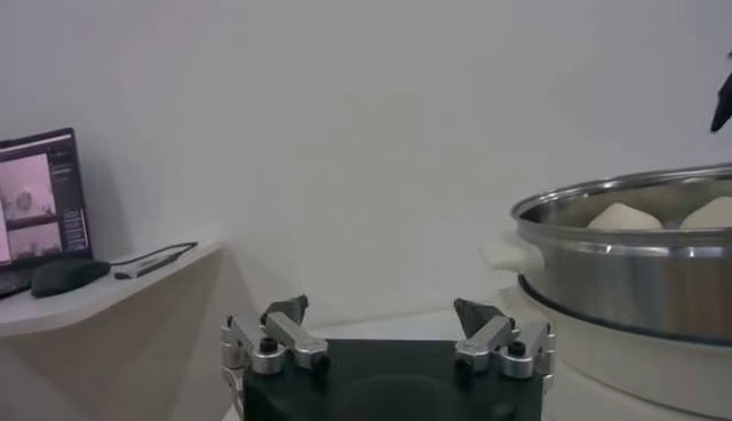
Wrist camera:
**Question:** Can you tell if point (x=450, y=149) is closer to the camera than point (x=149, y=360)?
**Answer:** Yes.

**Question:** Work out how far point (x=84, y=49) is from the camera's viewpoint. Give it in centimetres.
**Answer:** It's roughly 74.0 cm from the lens.

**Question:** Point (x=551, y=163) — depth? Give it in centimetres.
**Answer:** 67.2 cm.

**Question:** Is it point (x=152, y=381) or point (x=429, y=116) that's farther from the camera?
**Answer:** Point (x=152, y=381).

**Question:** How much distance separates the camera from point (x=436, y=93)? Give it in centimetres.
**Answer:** 68.0 cm, roughly.

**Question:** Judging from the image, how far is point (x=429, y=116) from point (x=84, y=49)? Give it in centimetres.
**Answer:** Close to 69.5 cm.

